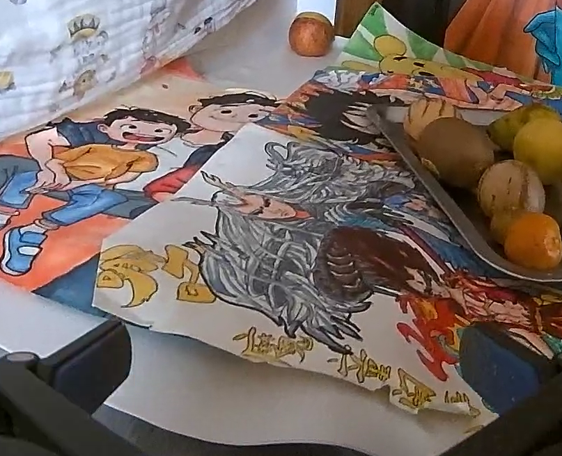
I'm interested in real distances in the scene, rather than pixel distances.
Can you measure the spot at pixel (501, 19) to the spot at pixel (230, 366)? Tell me briefly.

About 957 mm.

If I'm looking through this camera, how far away is the spot at pixel (501, 19)? Tell me briefly.

Looks like 898 mm.

Range to the spot at pixel (521, 224)? Tell me briefly.

Approximately 273 mm.

Assess if the spot at pixel (114, 135) is at a larger distance from the camera than the spot at pixel (24, 308). Yes or no?

yes

Say how far the spot at pixel (521, 224) is from the spot at pixel (24, 308). Tell me briefly.

I get 265 mm.

How far does the camera sit from the spot at pixel (234, 448)? Tell me briefly.

I'd estimate 172 mm.

Give the depth of the spot at pixel (230, 366) relative to the camera. Tell me briefly.

Somewhere near 198 mm.

Where along the depth axis is the spot at pixel (317, 238), counting from the camera? Tell me briefly.

286 mm.

